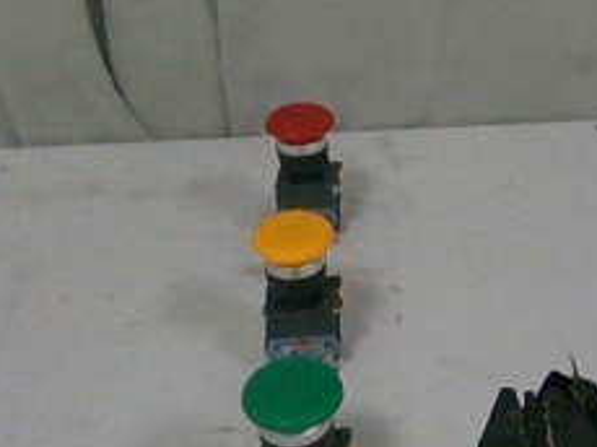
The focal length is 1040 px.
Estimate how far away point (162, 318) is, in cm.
54.8
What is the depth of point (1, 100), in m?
0.675
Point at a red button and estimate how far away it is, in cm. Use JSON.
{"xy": [297, 123], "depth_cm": 57.0}
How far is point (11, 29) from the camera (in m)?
0.634
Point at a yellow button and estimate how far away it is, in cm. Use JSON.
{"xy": [292, 240], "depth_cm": 47.7}
